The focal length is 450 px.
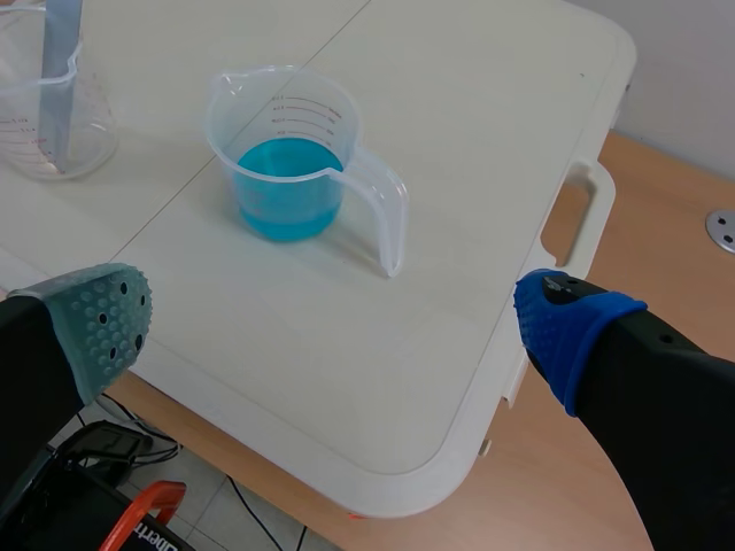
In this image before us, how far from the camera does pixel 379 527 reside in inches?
17.04

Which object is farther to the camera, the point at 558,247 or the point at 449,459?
the point at 558,247

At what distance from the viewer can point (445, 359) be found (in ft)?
0.950

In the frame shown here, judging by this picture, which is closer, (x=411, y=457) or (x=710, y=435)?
(x=710, y=435)

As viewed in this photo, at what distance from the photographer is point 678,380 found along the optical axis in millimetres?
68

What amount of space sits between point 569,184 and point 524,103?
0.088 meters

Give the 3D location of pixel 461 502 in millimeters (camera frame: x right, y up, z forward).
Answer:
(85, -226, 439)

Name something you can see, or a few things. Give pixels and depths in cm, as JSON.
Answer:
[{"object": "cup", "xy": [293, 161], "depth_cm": 32.7}]

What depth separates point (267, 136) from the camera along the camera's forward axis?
31.9cm

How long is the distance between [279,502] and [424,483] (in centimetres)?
23.3

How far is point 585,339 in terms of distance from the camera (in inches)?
3.43

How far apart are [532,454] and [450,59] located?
0.405m

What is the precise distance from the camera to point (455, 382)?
28.3 centimetres

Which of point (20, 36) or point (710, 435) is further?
point (20, 36)

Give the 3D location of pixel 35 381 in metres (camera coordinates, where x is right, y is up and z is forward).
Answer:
(-0.061, -0.020, 0.079)

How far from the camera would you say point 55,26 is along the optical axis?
0.965 feet

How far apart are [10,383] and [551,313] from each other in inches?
4.04

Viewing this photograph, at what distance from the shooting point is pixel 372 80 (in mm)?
406
